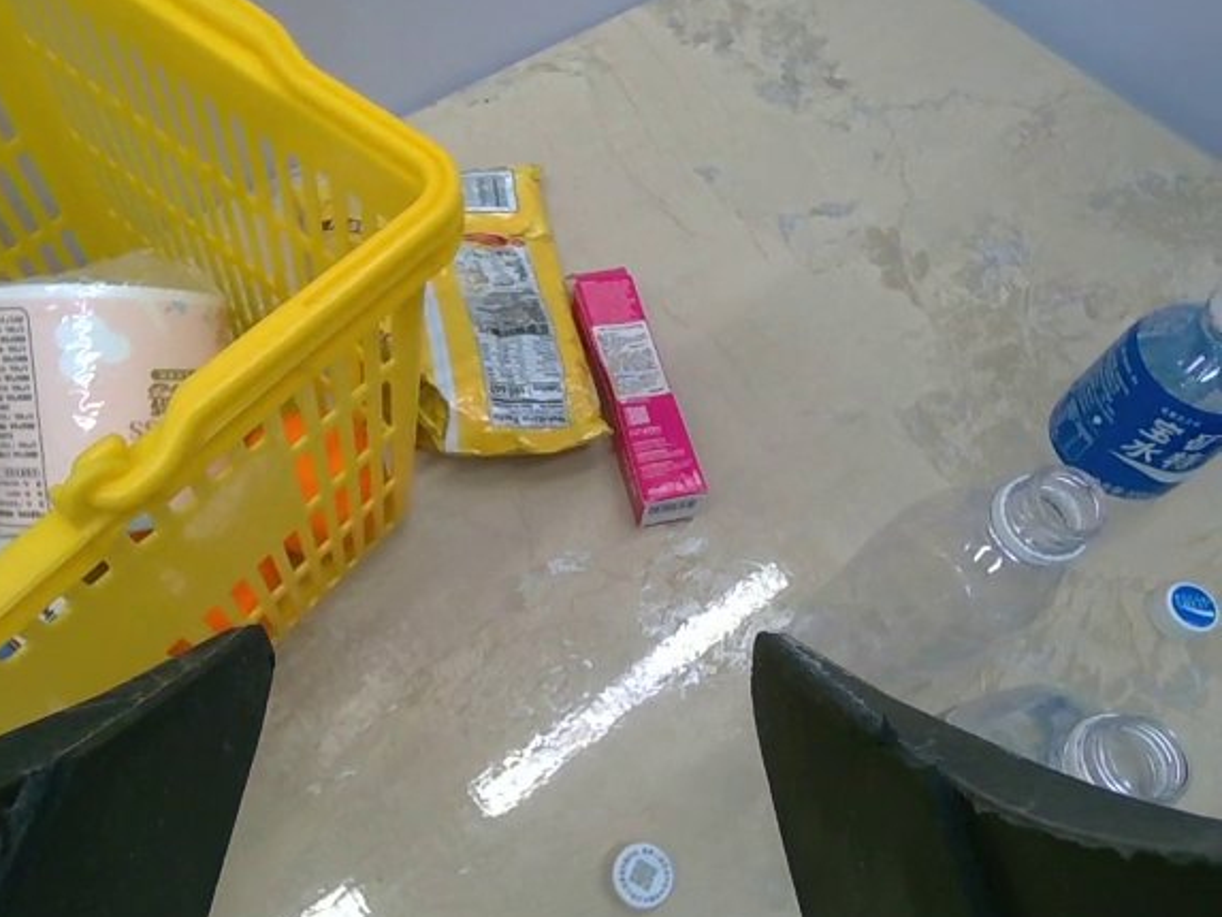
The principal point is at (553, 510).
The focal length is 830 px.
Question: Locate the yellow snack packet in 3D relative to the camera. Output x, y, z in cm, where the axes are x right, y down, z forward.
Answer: (-2.6, -7.1, 47.9)

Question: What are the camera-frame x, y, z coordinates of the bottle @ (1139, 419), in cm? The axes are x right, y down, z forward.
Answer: (25.5, -4.0, 35.8)

